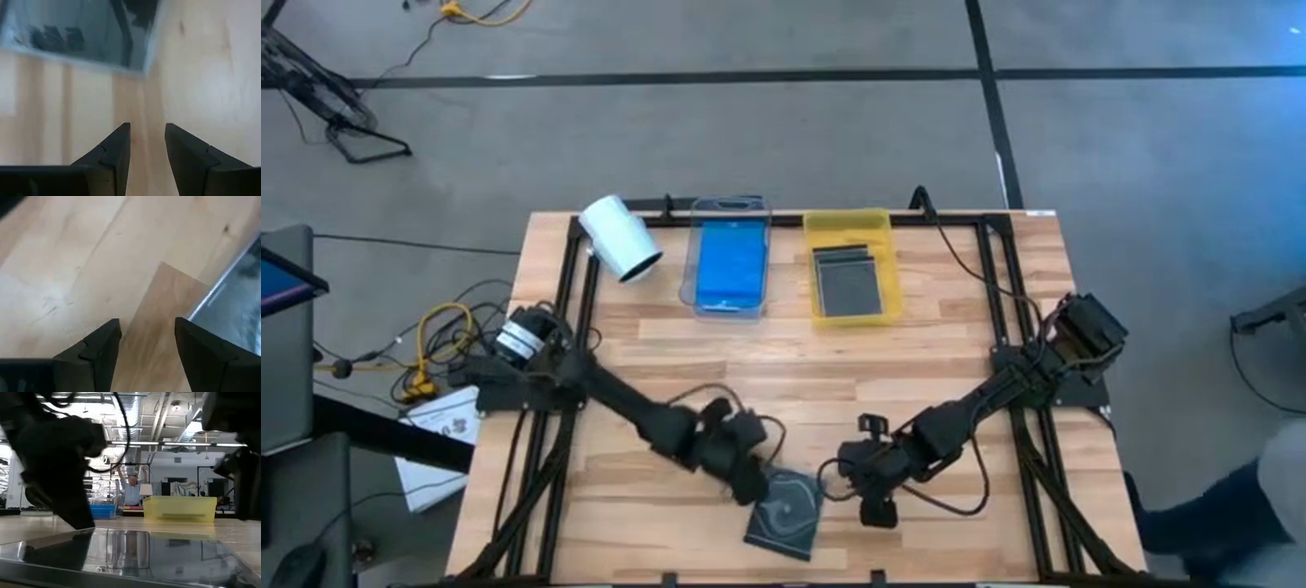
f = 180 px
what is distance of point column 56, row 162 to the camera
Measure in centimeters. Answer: 14.1 cm
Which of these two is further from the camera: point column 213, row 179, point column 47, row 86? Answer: point column 47, row 86
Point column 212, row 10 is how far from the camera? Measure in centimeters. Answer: 14.2 cm
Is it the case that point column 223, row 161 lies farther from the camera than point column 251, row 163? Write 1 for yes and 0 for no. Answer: 0
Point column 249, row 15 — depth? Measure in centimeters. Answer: 13.7 cm
